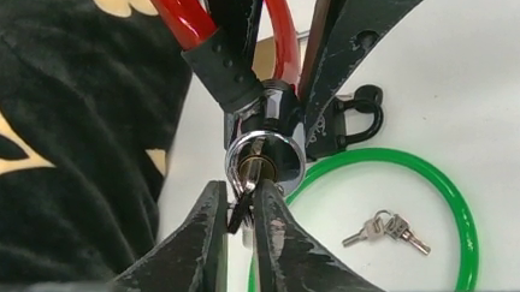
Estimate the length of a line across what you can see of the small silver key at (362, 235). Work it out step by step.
True size ≈ 3.7 cm
Edges: (347, 246), (382, 223)
Size in pixels = √((382 − 347)² + (246 − 223)²) = 42 px
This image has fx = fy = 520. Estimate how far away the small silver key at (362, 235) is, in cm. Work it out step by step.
Depth = focal length × true size ÷ size in pixels = 520 × 3.7 ÷ 42 = 45.8 cm
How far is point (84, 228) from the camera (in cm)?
52.4
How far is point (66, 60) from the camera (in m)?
0.552
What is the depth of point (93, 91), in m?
0.561
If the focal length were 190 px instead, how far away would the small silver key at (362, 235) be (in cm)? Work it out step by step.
Depth = focal length × true size ÷ size in pixels = 190 × 3.7 ÷ 42 = 16.7 cm
